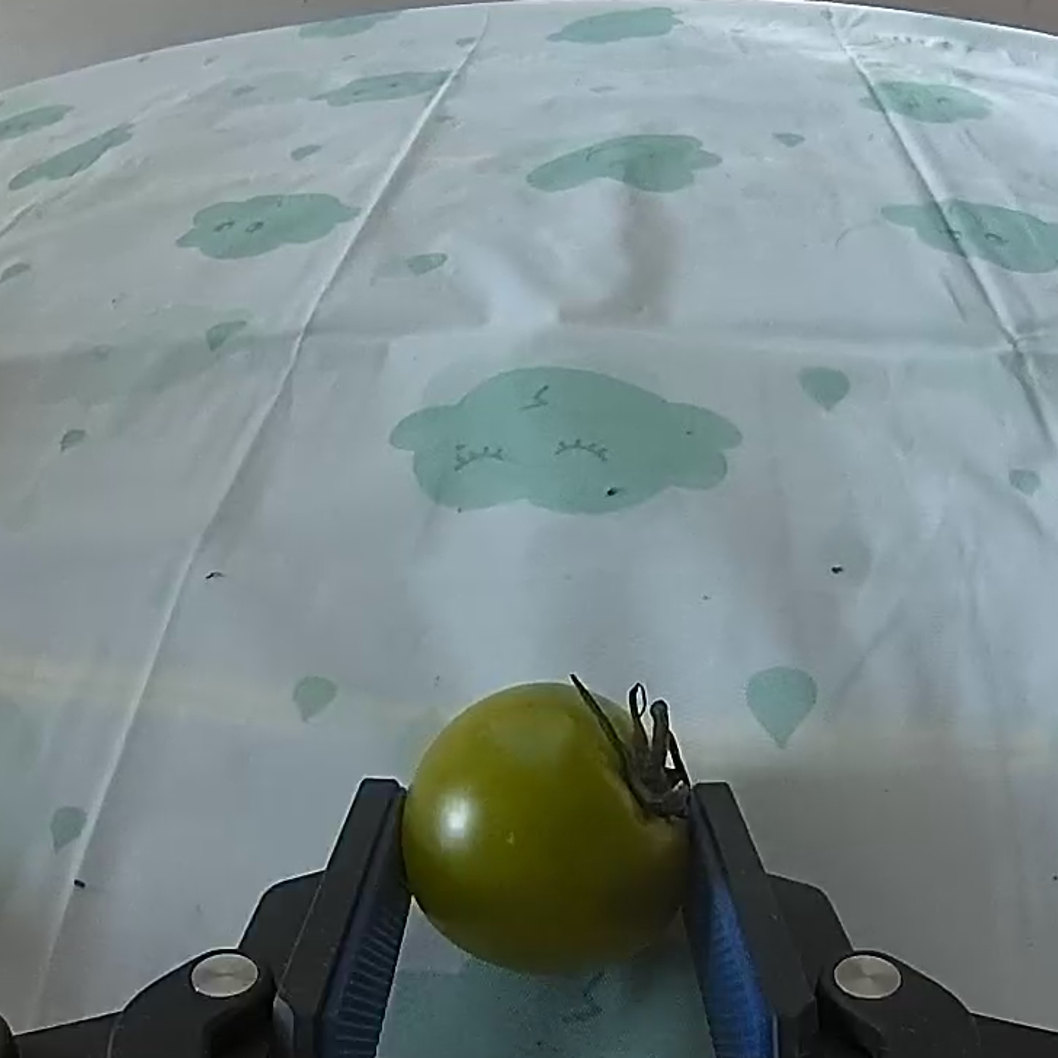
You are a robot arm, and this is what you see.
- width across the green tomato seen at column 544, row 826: 1.3 inches
